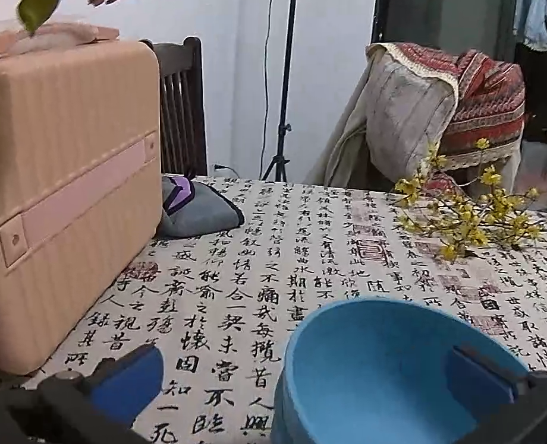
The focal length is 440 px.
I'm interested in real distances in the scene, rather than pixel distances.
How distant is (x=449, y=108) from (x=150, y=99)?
0.816 meters

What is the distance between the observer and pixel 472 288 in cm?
49.4

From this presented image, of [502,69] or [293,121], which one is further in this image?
[293,121]

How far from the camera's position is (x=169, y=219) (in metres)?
0.557

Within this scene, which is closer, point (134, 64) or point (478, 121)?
point (134, 64)

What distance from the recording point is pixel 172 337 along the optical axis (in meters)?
0.386

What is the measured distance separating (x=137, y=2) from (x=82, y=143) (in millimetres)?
616

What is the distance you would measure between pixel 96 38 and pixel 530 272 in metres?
0.604

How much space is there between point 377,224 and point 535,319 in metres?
0.278

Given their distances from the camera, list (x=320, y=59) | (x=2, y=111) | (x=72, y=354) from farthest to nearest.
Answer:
(x=320, y=59) → (x=72, y=354) → (x=2, y=111)

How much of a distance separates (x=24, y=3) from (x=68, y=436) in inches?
7.23

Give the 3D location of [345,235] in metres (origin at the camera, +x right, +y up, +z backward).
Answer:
(0.098, -0.019, -0.605)

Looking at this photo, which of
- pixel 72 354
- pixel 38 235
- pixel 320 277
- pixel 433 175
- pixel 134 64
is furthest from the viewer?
pixel 433 175

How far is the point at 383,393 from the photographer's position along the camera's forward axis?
250mm

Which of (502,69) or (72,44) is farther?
(502,69)

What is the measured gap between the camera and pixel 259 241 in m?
0.572

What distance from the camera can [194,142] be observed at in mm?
1199

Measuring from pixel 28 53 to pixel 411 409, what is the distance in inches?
14.54

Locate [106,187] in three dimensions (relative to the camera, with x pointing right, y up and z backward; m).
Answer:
(-0.156, 0.033, -0.394)

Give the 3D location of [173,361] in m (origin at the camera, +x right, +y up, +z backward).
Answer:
(-0.086, -0.117, -0.357)

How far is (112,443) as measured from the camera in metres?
0.066

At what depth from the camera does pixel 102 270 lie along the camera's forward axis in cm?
40.8

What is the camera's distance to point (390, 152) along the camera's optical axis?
1.120 meters
